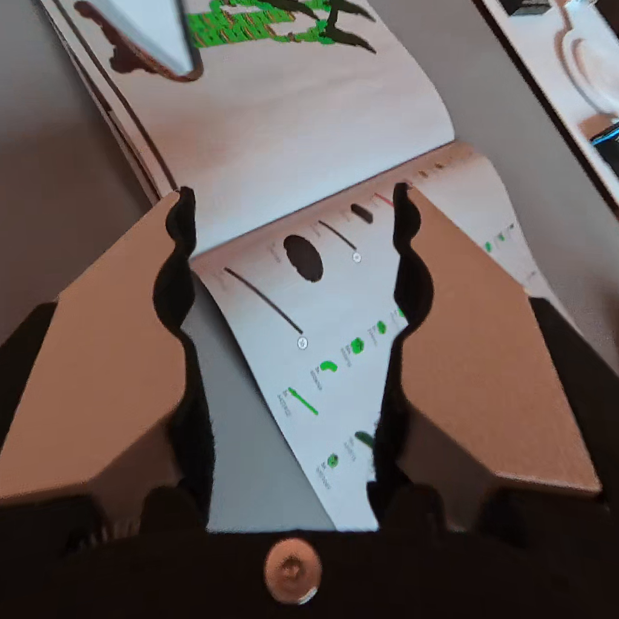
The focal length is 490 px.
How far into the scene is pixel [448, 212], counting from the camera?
Roughly 24 cm.
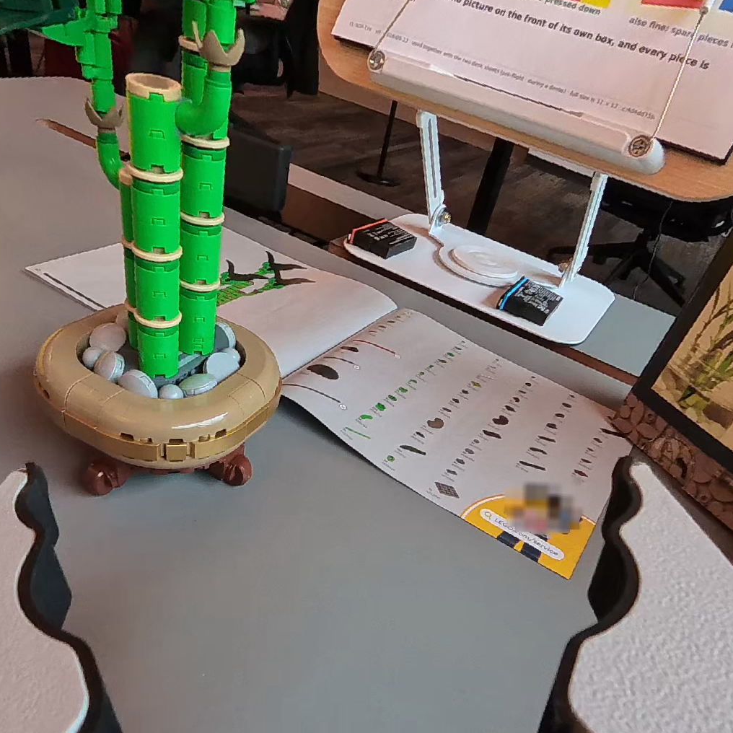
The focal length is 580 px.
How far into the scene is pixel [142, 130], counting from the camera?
Roughly 19 cm.
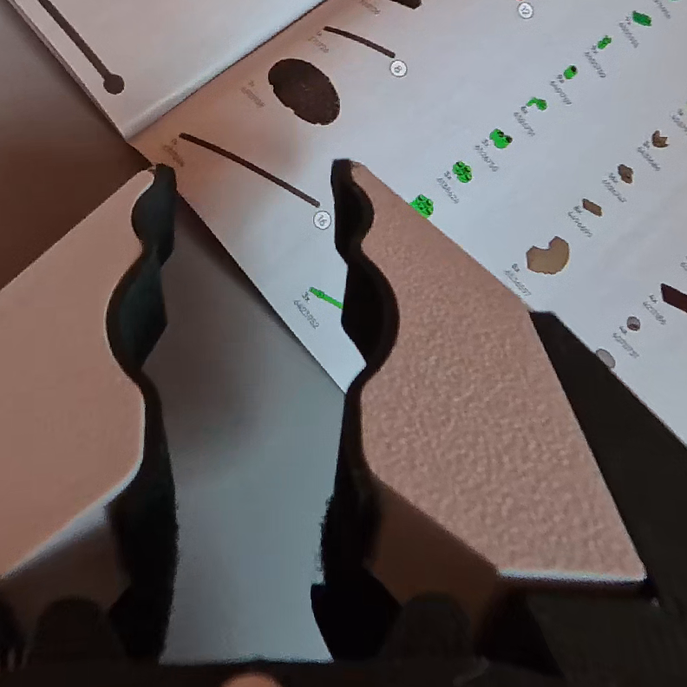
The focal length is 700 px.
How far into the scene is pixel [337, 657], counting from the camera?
Roughly 16 cm.
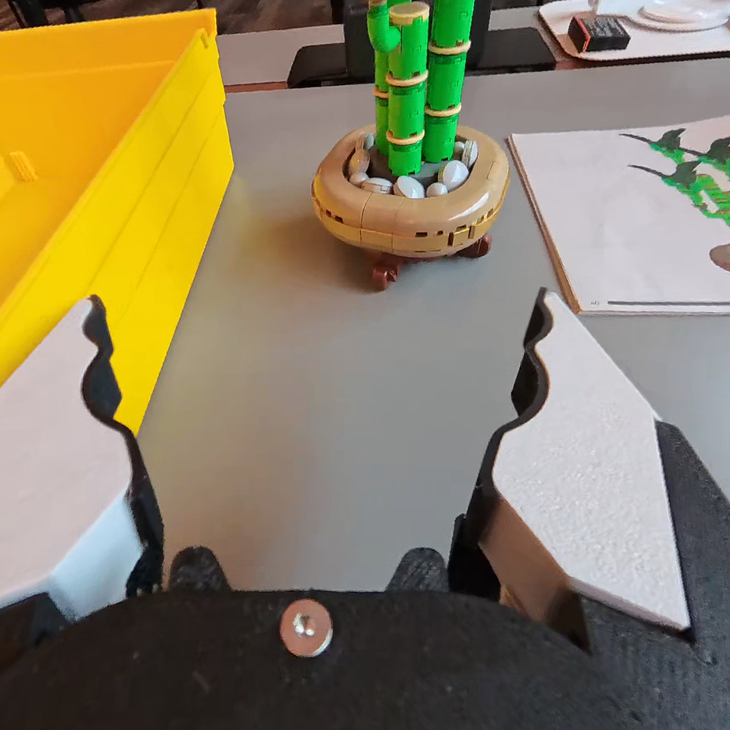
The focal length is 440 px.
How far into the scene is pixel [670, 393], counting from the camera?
Roughly 20 cm.
